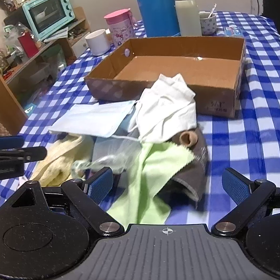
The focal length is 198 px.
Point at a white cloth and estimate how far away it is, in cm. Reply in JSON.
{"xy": [167, 108], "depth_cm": 30.9}
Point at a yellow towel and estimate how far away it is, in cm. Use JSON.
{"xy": [59, 164], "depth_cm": 27.8}
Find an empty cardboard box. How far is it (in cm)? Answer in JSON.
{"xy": [221, 101], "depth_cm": 32.4}
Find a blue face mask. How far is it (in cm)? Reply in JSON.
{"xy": [94, 116], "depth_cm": 33.6}
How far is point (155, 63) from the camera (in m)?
0.533
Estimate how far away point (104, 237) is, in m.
0.053
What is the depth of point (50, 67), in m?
1.207
